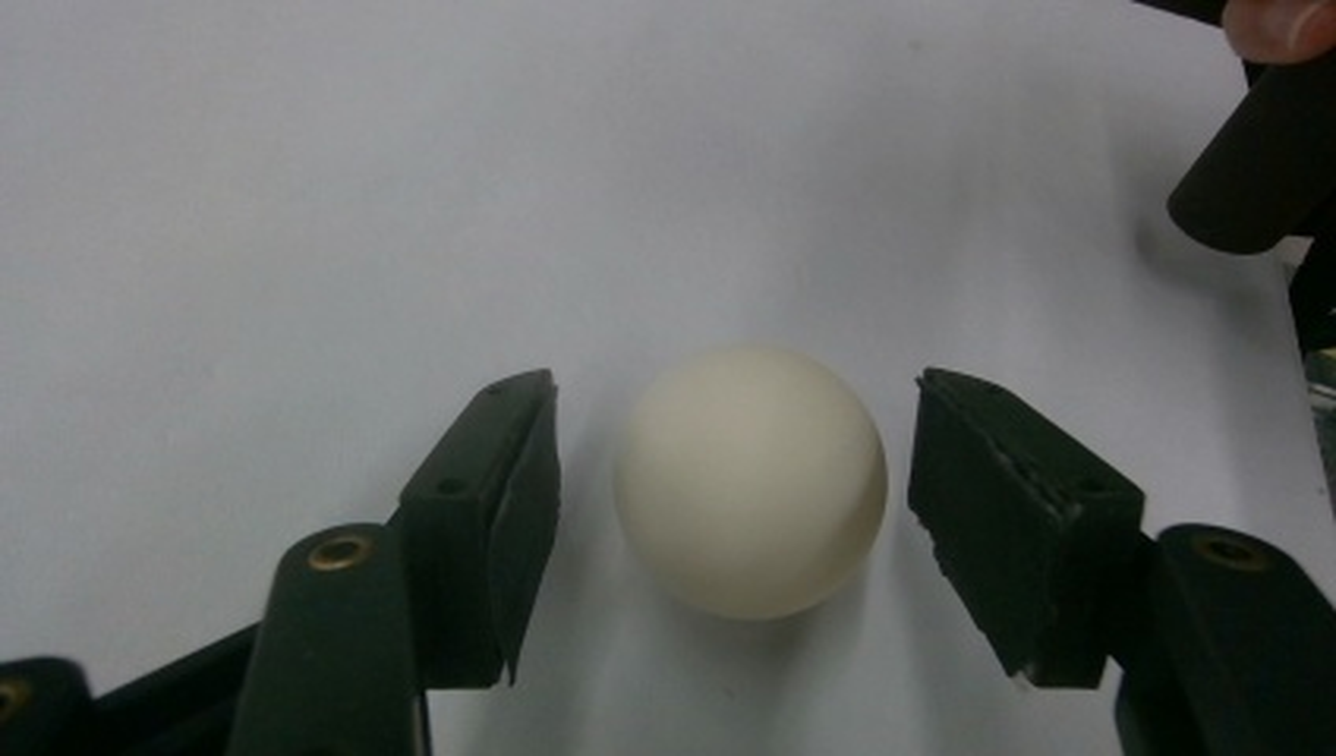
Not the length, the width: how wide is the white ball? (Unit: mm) 37 mm
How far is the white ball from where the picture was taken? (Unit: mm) About 87 mm from the camera.
